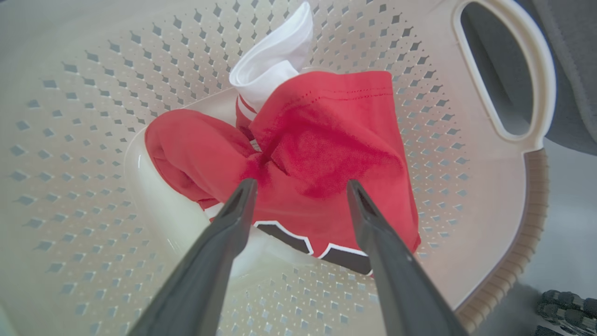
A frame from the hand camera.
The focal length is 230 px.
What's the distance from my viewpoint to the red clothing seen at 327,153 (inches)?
5.3 in
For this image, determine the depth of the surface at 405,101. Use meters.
0.208 m
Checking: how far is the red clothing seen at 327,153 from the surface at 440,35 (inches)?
5.1 in
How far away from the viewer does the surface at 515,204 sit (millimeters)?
150 mm
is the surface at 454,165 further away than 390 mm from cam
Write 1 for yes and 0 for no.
0
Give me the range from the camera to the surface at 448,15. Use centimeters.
15.1 cm
